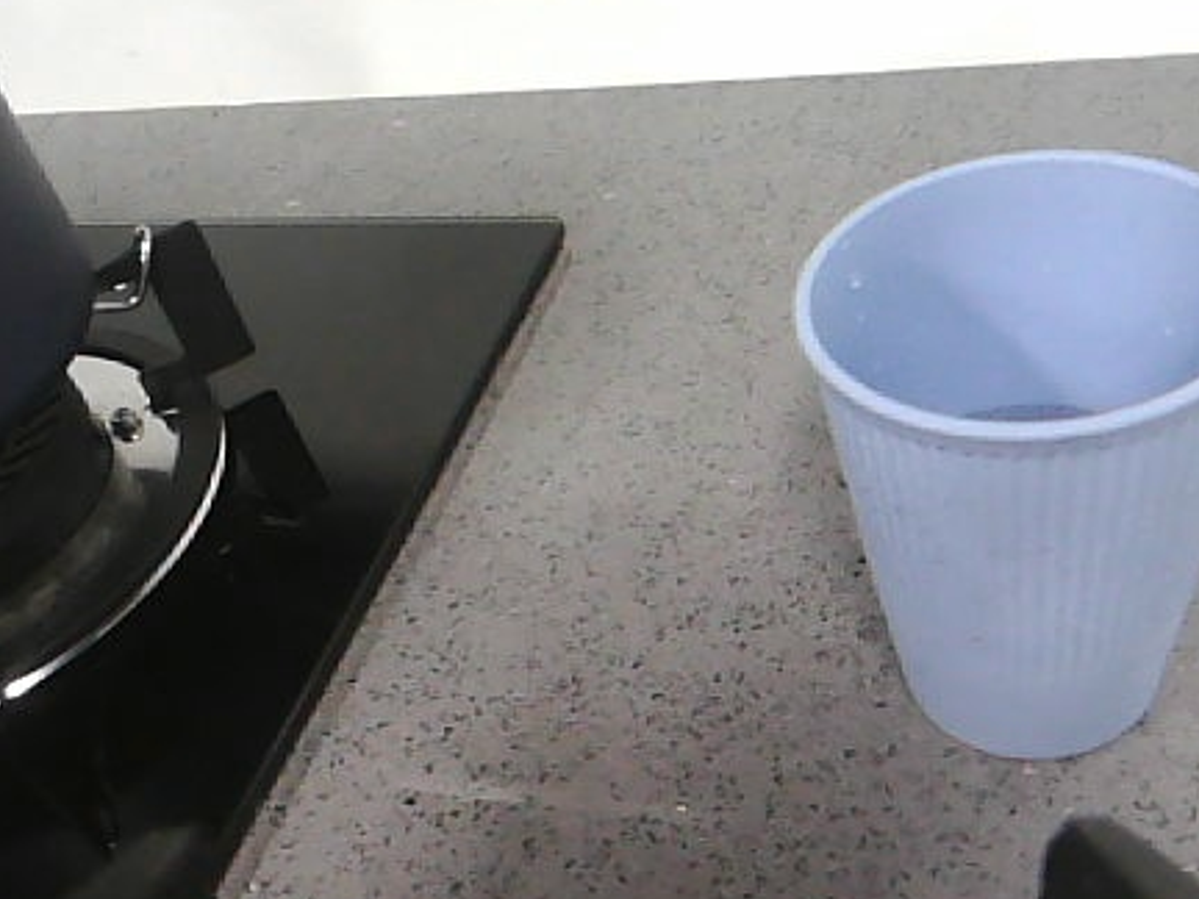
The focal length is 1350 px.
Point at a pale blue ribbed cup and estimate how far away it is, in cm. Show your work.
Location: (1036, 331)
Edges: (912, 691), (1089, 153)
Span in the image = sqrt((1089 - 912)**2 + (691 - 153)**2) = 566 px
True span ~ 11.4 cm
Depth = focal length * true span / span in the image = 1350 * 11.4 / 566 = 27.2 cm
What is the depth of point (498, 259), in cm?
46.3
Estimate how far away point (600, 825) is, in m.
0.306
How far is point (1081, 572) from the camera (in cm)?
23.4
